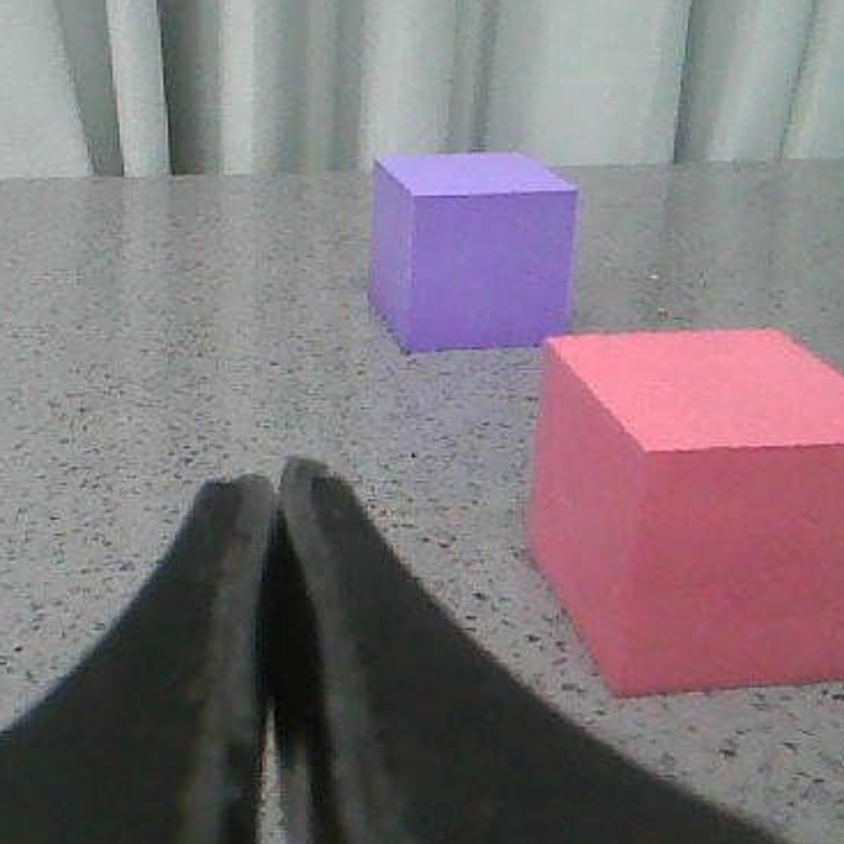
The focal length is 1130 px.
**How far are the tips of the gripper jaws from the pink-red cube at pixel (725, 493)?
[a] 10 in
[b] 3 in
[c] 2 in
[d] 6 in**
d

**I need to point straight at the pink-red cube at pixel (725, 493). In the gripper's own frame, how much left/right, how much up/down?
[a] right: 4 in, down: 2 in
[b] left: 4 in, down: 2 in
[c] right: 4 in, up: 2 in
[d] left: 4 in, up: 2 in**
a

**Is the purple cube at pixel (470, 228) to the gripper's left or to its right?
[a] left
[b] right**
b

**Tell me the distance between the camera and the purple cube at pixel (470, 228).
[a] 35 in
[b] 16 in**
b

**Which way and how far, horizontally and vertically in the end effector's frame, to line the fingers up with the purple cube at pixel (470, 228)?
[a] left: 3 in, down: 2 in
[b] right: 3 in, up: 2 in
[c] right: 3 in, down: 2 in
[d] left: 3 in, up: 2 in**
c

